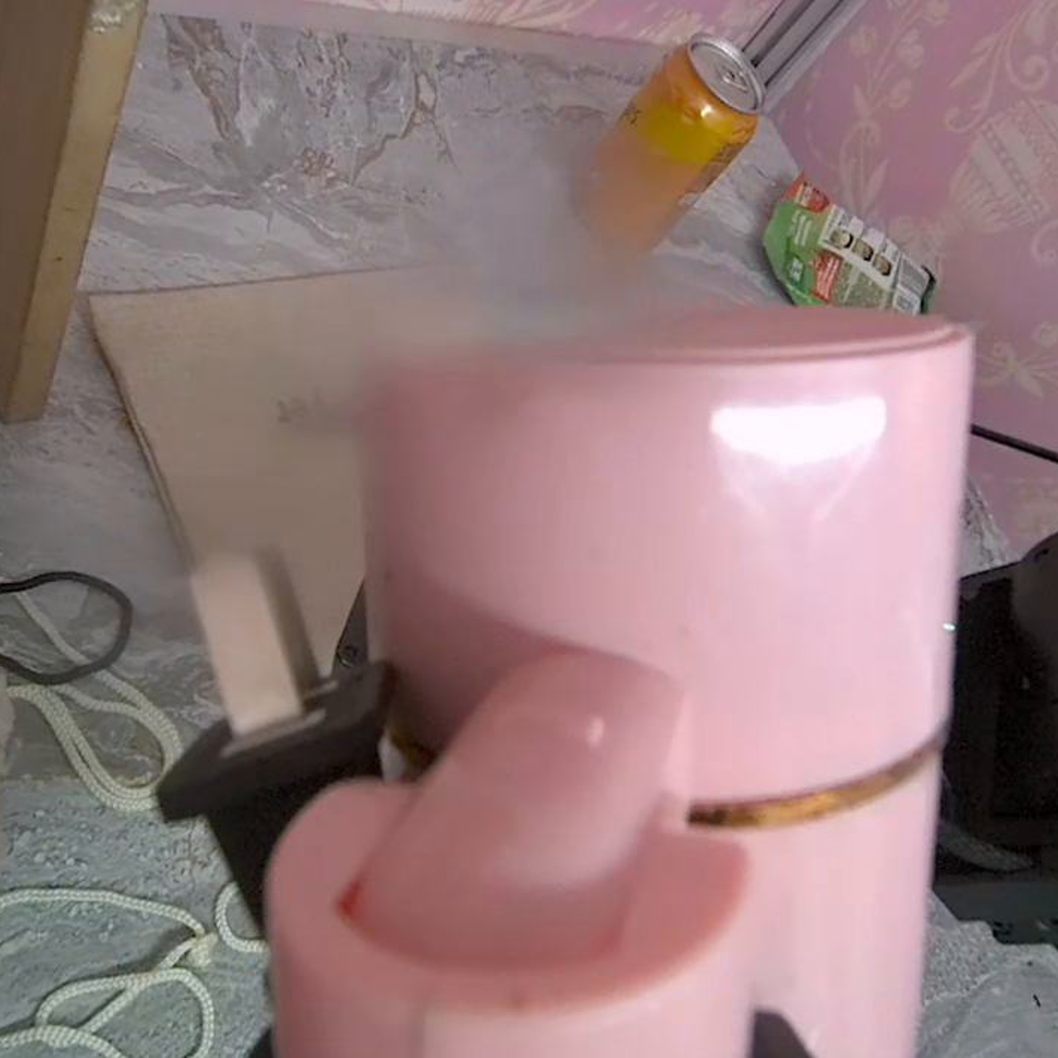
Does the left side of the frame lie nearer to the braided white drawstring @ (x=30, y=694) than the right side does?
Yes

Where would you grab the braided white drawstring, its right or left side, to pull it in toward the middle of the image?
Right

